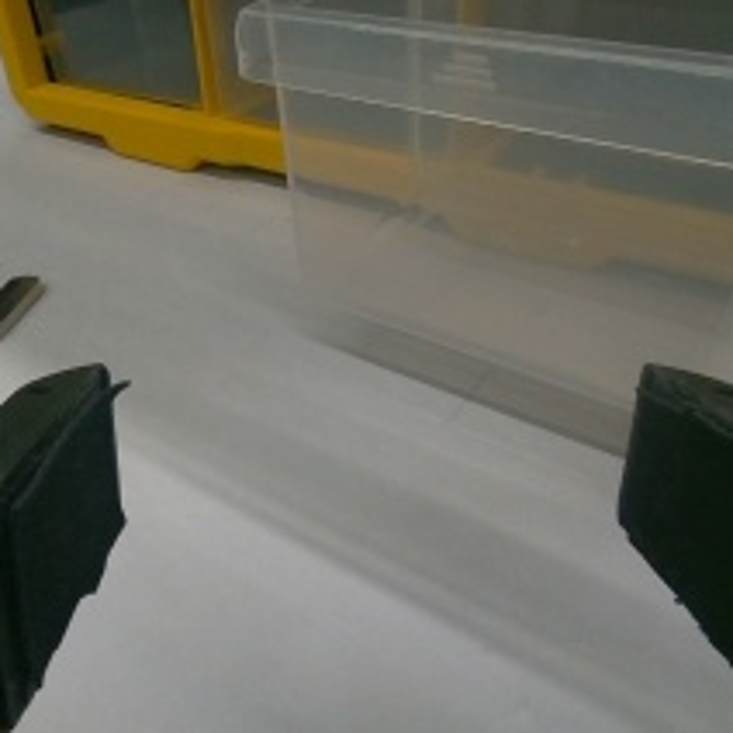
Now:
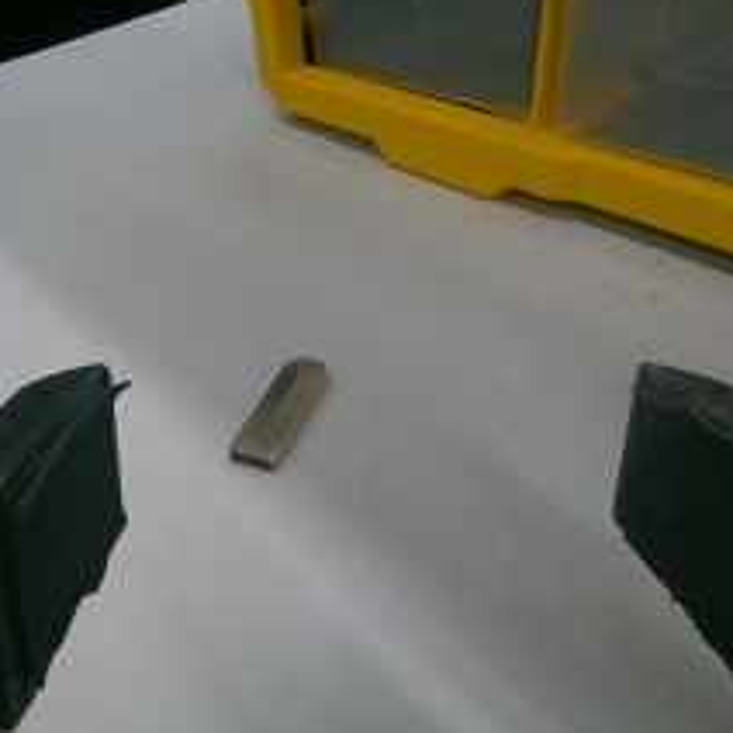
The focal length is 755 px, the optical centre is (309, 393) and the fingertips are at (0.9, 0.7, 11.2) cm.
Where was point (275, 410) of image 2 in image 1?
out of view
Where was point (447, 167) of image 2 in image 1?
[155, 149]
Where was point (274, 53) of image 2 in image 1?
[20, 74]
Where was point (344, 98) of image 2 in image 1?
[78, 105]
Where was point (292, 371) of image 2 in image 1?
[13, 284]
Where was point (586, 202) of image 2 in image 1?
[249, 164]
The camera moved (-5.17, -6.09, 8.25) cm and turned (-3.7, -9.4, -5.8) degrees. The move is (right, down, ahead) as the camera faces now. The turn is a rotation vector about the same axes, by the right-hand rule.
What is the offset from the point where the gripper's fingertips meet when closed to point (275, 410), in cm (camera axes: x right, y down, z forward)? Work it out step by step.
In image 1: out of view, so can't triangulate
Depth: about 19.2 cm
Right of the camera = (x - centre x) * depth / focal length = (275 - 309) * 19.2 / 755 = -0.9 cm
Down from the camera = (y - centre y) * depth / focal length = (410 - 393) * 19.2 / 755 = 0.4 cm
Offset = (right, down, depth) - fingertips = (-0.9, 0.4, 19.2) - (0.9, 0.7, 11.2) = (-1.8, -0.3, 8.0) cm
Would the fingertips close on that exact spot? no
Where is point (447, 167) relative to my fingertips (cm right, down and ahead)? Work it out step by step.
In image 1: (155, 149)
Lens distortion: small
Corrected for the turn = (155, 149) rotated by (3.7, 9.4, 5.8) degrees = (307, 90)
Disparity in x = 307 - 447 = -140 px
Pixels from centre = 307 - 309 = -2 px
Depth = (focal length * move right - pixels from centre * move ahead) / disparity = (755 * (-5.17) - (-2) * 8.25) / (-140) = (-3903.35 - (-16.5)) / (-140) = -3886.85 / (-140) = 27.8 cm
Right of the camera = (x - centre x) * depth / focal length = (447 - 309) * 27.8 / 755 = 5.1 cm
Down from the camera = (y - centre y) * depth / focal length = (167 - 393) * 27.8 / 755 = -8.3 cm
Offset = (right, down, depth) - fingertips = (5.1, -8.3, 27.8) - (0.9, 0.7, 11.2) = (4.2, -9.0, 16.6) cm
Would the fingertips close on that exact spot? no
